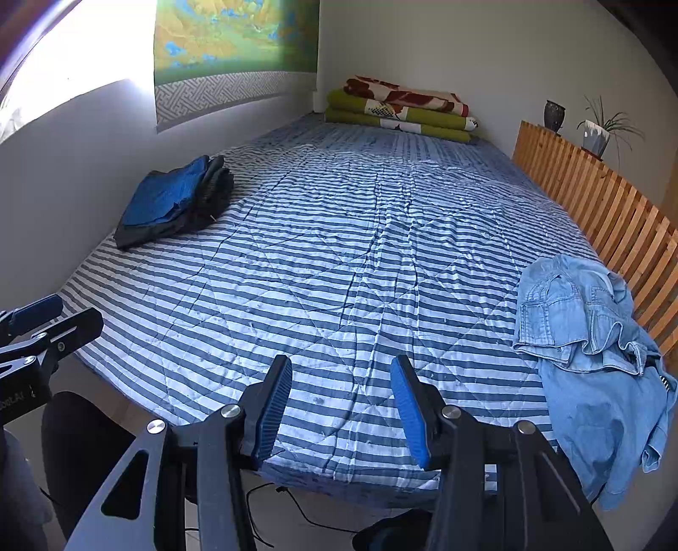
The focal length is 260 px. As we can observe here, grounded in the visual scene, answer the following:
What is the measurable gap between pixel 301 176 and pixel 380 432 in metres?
0.640

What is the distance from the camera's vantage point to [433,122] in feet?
3.830

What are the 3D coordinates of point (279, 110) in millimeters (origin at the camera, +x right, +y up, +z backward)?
(-343, 1045, -1188)

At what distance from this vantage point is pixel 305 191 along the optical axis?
0.589m

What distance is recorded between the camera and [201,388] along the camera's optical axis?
0.258 m

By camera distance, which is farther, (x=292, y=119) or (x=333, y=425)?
(x=292, y=119)

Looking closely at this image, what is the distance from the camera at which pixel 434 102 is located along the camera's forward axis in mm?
1098

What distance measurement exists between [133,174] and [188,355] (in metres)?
0.631

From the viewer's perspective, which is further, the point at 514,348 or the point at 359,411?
the point at 514,348

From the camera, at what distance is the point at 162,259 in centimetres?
41.6

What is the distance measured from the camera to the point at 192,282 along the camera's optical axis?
1.235 feet

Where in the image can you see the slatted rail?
(602, 212)

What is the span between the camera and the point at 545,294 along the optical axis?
1.065ft

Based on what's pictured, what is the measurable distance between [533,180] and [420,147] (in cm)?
58.3

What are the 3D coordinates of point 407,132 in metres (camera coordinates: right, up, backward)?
(0.383, 0.919, -1.244)

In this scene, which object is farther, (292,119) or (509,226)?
(292,119)

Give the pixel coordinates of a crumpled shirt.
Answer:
(593, 360)

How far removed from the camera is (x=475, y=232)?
48.4 centimetres

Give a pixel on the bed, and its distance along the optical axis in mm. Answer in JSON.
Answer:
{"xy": [339, 254], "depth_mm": 428}

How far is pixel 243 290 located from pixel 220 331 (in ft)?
0.243
